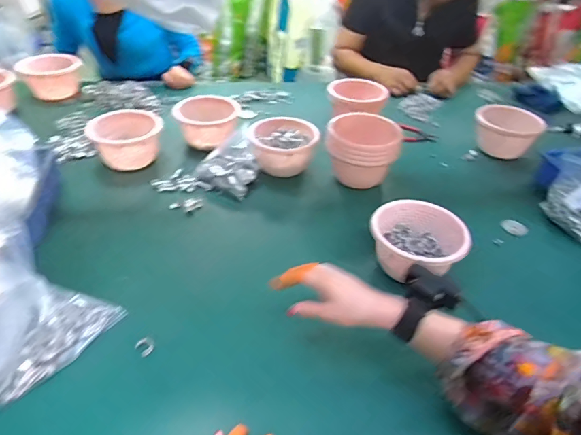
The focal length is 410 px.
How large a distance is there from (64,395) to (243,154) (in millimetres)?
526

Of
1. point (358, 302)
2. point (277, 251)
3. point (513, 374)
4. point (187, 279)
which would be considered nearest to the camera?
point (513, 374)

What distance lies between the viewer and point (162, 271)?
2.251 ft

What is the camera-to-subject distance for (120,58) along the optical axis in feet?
4.430

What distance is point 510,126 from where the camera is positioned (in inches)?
38.94

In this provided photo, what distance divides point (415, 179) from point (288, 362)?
546mm

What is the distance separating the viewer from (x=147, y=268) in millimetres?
692

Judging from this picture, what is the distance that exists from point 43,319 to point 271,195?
0.473m

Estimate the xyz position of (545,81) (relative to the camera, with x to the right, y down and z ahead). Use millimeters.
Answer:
(893, -475, 1432)

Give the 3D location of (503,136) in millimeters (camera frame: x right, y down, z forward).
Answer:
(519, -197, 998)

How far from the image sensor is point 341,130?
3.004ft

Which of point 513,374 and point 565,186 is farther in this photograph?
point 565,186

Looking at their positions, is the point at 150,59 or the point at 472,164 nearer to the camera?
the point at 472,164

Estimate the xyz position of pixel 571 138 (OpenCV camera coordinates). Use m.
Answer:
(0.796, -0.223, 1.160)

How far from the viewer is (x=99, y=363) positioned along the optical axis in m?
0.573

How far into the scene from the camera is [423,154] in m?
1.015

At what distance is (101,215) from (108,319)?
0.863 ft

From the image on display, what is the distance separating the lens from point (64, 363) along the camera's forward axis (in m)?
0.538

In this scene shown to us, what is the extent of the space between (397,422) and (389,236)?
294mm

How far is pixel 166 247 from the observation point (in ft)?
2.401

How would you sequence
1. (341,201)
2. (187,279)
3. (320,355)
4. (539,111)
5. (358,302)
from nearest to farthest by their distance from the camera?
(358,302) < (320,355) < (187,279) < (341,201) < (539,111)

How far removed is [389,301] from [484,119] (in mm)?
732

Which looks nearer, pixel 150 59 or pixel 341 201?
pixel 341 201
